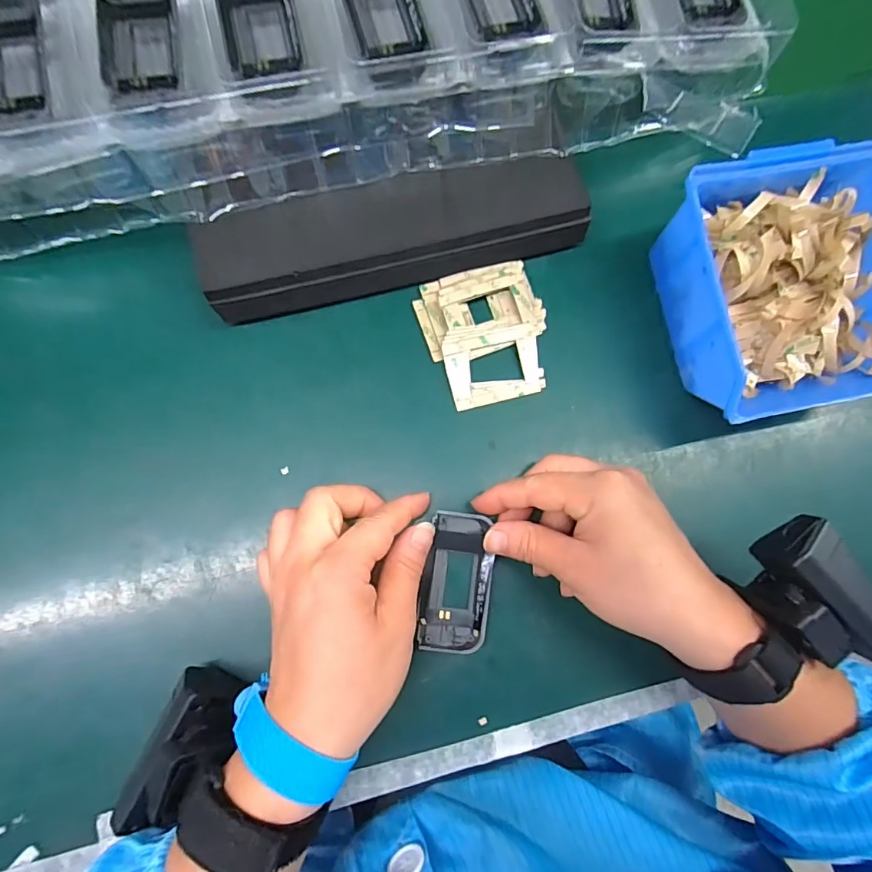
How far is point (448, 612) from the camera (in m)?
0.27
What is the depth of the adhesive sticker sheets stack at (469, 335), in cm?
29.4
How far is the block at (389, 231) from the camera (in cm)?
28.3
